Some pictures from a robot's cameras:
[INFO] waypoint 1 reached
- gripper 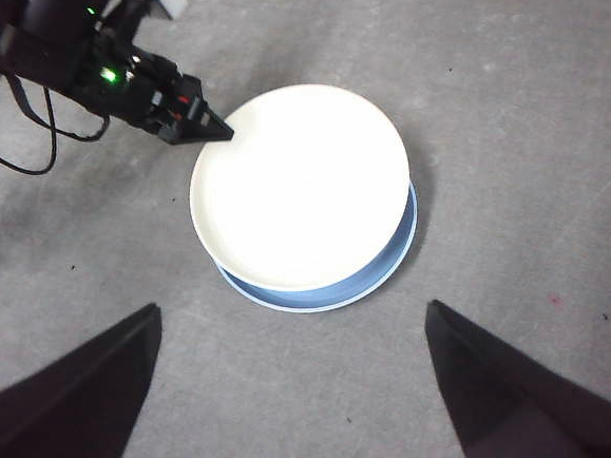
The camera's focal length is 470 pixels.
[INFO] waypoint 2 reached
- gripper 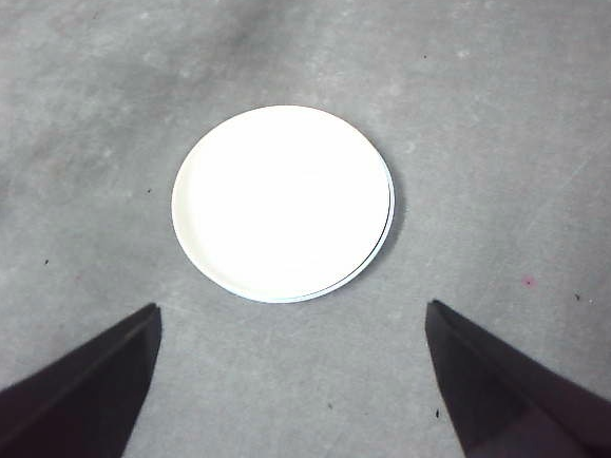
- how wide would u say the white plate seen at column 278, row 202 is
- 20.3 cm
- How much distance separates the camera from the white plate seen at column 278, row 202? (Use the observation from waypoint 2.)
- 46.8 cm
